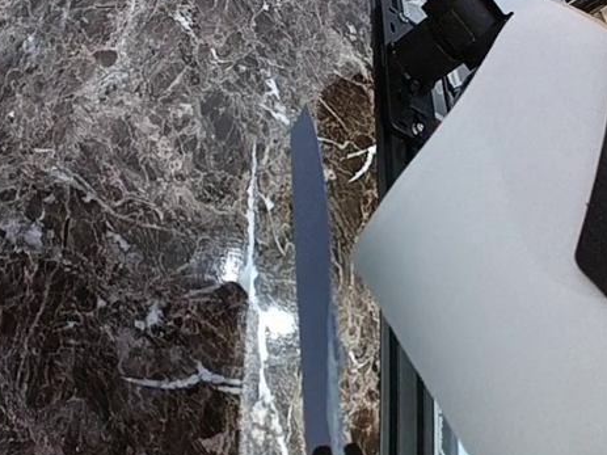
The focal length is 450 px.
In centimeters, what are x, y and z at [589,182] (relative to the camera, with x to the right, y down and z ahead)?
(5.8, -0.9, 7.8)

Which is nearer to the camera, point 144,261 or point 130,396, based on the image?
point 130,396

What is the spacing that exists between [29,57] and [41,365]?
18.9 cm

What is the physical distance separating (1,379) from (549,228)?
236mm

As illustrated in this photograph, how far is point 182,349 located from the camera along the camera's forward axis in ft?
0.797

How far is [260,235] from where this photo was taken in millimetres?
298

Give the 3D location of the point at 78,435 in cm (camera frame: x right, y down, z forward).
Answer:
(-11.6, 10.5, 19.3)

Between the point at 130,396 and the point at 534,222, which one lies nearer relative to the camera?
the point at 534,222

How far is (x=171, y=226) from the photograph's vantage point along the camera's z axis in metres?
0.265

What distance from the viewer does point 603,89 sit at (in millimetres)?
76

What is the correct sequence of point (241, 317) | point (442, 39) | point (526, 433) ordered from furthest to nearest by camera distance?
point (442, 39) > point (241, 317) > point (526, 433)

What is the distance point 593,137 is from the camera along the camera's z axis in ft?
0.256

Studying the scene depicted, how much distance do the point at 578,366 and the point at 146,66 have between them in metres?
0.305

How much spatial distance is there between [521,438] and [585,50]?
0.290 ft

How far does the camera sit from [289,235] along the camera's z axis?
31.1cm

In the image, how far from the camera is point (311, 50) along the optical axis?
396 mm

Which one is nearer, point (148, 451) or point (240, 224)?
point (148, 451)

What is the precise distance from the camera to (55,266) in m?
0.217

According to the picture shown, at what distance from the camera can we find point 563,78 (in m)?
0.085

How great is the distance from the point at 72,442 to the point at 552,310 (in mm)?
220

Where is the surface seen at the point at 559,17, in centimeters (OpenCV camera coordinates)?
(5.9, -4.9, 8.5)

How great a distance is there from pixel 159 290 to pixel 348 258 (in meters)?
0.146

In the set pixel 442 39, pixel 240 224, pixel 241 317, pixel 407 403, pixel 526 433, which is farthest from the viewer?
pixel 442 39
